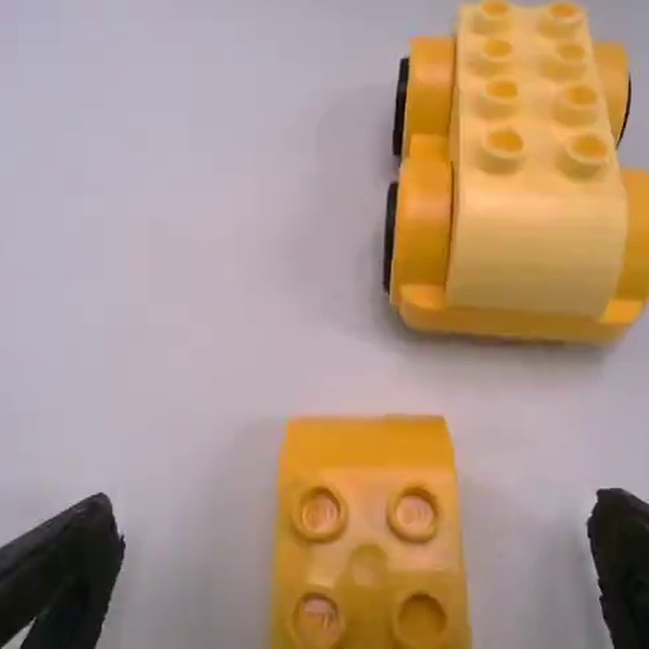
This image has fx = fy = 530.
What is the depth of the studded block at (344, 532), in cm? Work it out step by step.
Actual size ≈ 3.1 cm
Opposite edges: (276, 532), (460, 532)
Size in the image = 460 − 276 = 184 px
Distance = focal length × actual size ÷ size in the image = 530 × 3.1 ÷ 184 = 8.9 cm
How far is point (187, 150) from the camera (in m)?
0.168
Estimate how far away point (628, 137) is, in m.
0.167
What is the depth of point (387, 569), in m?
0.085
